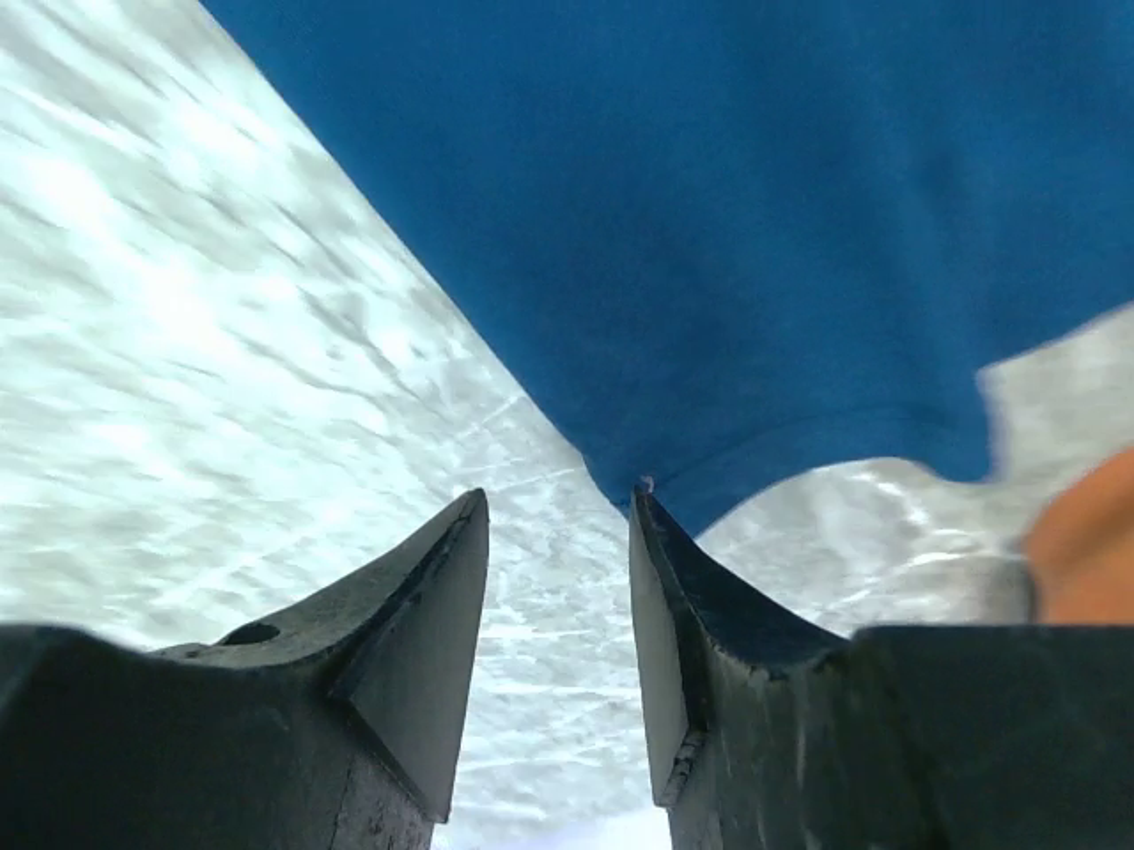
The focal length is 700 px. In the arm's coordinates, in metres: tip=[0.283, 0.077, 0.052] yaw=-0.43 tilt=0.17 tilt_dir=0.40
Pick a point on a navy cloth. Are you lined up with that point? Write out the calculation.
Navy cloth: pixel (746, 231)
Where the gripper would land: (543, 380)
Gap right in the image ≈ 0.048 m
Gap up in the image ≈ 0.040 m
Image right, in the arm's axes = (cos(yaw), sin(yaw)) = (cos(-0.43), sin(-0.43)) = (0.909, -0.417)
Image up, in the arm's axes = (-sin(yaw), cos(yaw)) = (0.417, 0.909)
Move = gap right * image right + gap up * image up = 0.048 * (0.909, -0.417) + 0.040 * (0.417, 0.909) = (0.060, 0.016) m
Goal = tip + move = (0.283, 0.077) + (0.060, 0.016) = (0.343, 0.093) m
Distance to move = sqrt(0.060^2 + 0.016^2) = 0.062 m
Lined up (within 0.02 m)? 0.062 >= 0.02, so no
